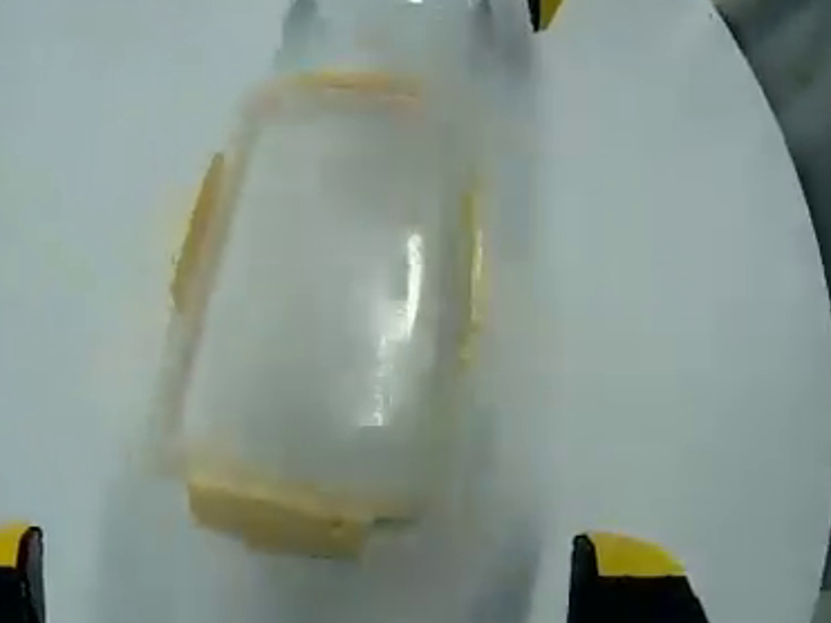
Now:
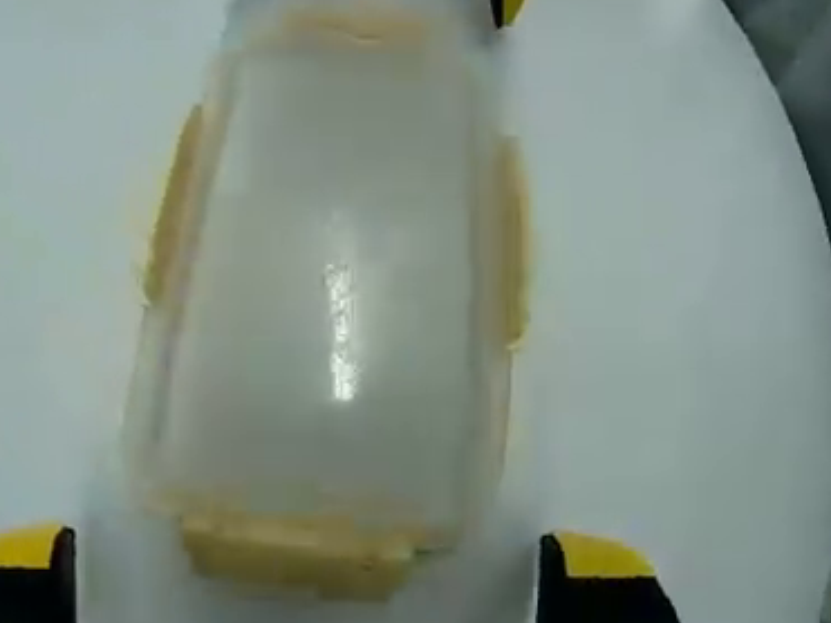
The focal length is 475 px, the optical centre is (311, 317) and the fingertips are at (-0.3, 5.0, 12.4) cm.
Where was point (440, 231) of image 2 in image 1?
[424, 259]
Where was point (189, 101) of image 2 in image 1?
[216, 143]
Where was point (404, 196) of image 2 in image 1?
[395, 228]
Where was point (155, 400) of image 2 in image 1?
[177, 391]
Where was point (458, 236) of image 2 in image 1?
[440, 263]
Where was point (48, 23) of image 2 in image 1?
[98, 50]
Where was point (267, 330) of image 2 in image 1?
[270, 339]
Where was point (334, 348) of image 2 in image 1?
[325, 356]
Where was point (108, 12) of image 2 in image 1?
[153, 42]
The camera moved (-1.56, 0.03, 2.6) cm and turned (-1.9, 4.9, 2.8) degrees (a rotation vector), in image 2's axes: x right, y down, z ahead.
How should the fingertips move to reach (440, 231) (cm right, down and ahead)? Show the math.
Match in image 1: (424, 259)
Lens distortion: small
Without the rotation = (424, 259) rotated by (1.9, -4.9, -2.8) degrees = (379, 240)
Disparity in x = 379 - 440 = -61 px
Pixels from centre = 379 - 311 = 68 px
Depth = (focal length × move right - pixels from centre × move ahead) / disparity = (475 × (-1.56) - 68 × 2.6) / (-61) = (-741 - 176.8) / (-61) = -917.8 / (-61) = 15.0 cm
Right of the camera ≈ 4.2 cm
Down from the camera ≈ -2.8 cm
Offset = (right, down, depth) - fingertips = (4.2, -2.8, 15.0) - (-0.3, 5.0, 12.4) = (4.5, -7.8, 2.6) cm
Between the fingers? no
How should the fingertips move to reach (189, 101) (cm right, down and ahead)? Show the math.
Match in image 1: (216, 143)
Lens distortion: too large to triangulate
Depth by eye ≈ 17.2 cm
Right of the camera ≈ -4.9 cm
Down from the camera ≈ -8.6 cm
Offset = (right, down, depth) - fingertips = (-4.9, -8.6, 17.2) - (-0.3, 5.0, 12.4) = (-4.6, -13.6, 4.8) cm
Between the fingers? no
